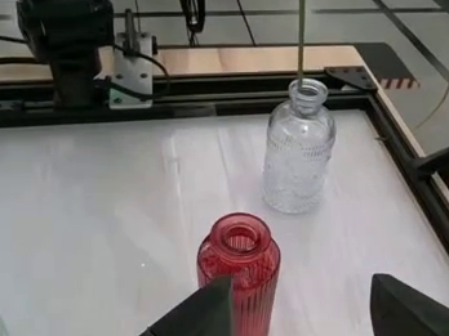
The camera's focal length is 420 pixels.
Prompt: Give the straight-line distance between the red vase at (x=239, y=254) and the tool tip. Measure in mm.
Response: 139 mm

